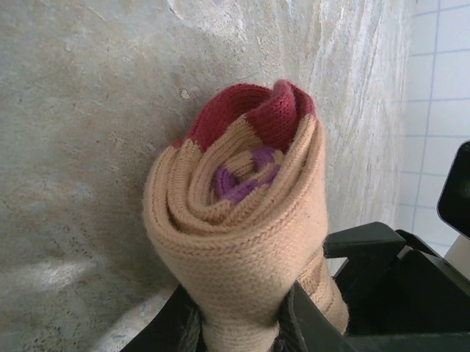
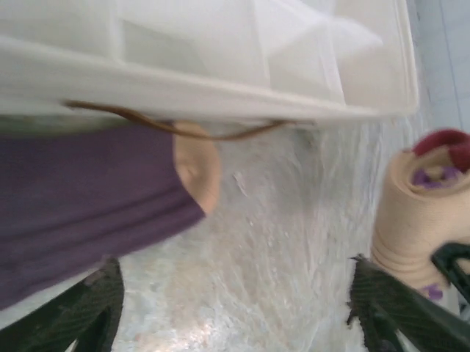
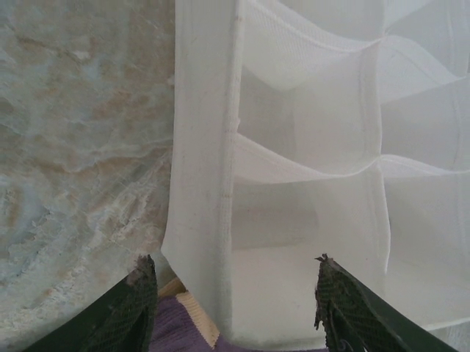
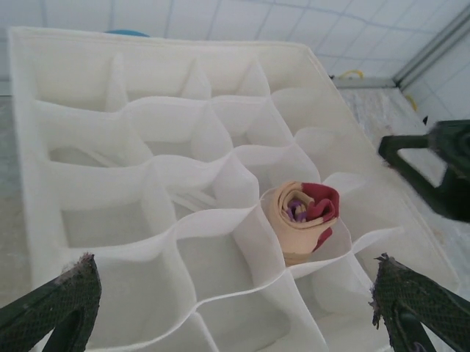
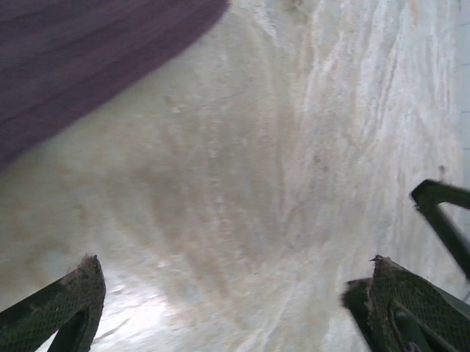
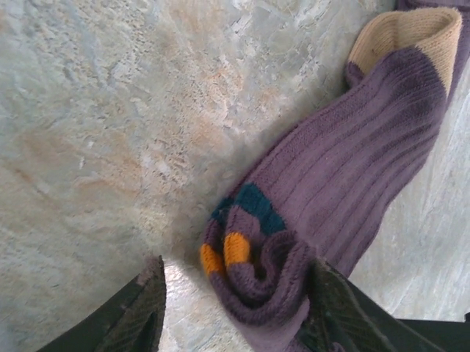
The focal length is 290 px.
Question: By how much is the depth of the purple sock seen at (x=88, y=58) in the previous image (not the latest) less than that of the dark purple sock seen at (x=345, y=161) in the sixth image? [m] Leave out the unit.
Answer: 0.027

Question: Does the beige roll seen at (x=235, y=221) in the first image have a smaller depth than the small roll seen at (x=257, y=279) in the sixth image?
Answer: yes

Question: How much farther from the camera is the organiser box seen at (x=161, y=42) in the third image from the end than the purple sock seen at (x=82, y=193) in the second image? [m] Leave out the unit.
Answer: 0.123

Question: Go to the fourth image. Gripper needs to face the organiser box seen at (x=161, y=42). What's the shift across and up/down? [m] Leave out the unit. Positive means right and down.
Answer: (-0.077, -0.060)

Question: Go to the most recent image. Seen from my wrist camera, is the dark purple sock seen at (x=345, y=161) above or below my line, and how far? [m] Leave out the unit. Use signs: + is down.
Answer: -0.019

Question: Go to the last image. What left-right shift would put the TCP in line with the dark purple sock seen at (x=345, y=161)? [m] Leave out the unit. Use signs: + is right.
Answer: 0.049

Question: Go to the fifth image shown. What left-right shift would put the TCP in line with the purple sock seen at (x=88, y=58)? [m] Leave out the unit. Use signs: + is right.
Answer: -0.055

